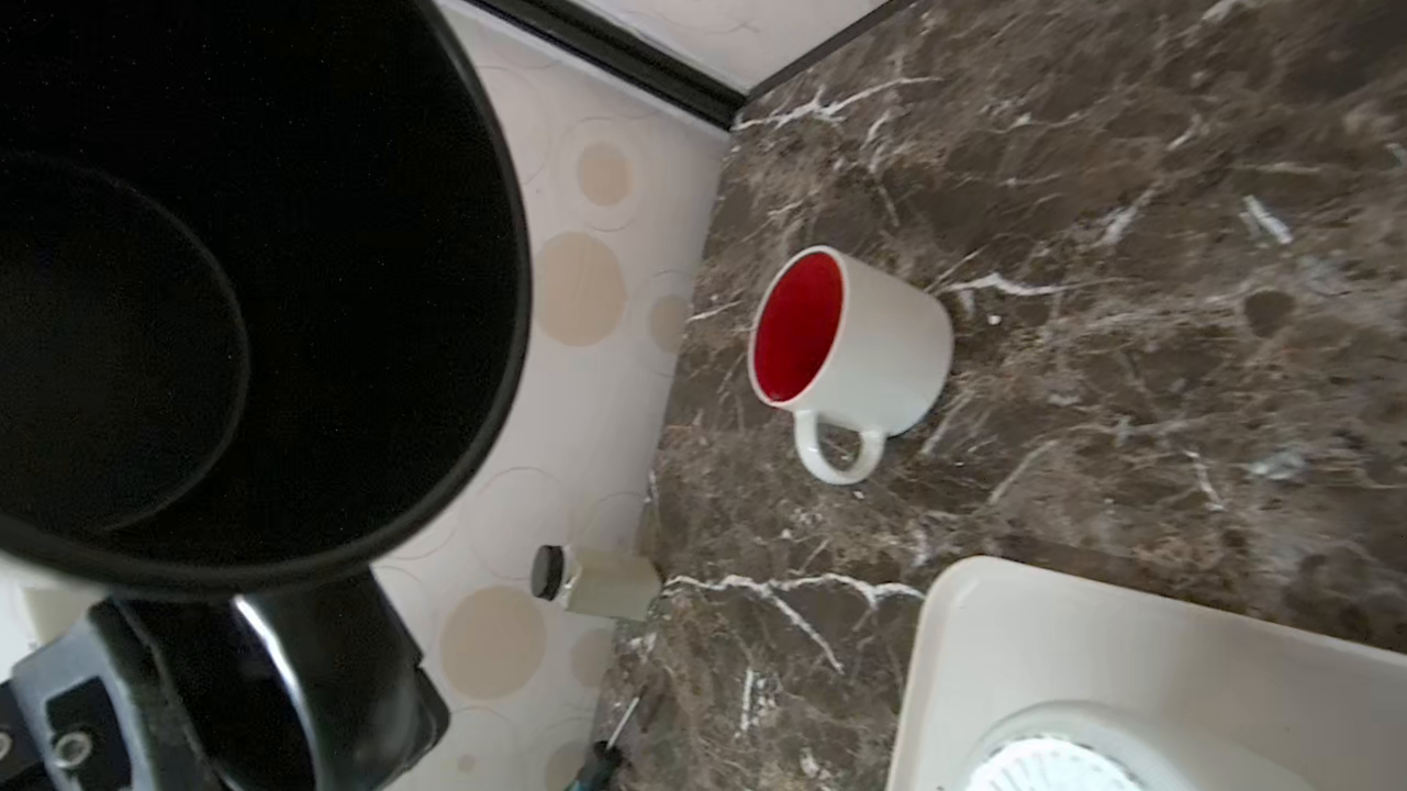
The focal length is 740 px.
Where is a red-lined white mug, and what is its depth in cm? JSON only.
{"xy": [848, 334], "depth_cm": 37.0}
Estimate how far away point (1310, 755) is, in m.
0.233
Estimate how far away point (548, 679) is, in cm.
74.6
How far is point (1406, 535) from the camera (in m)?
0.228
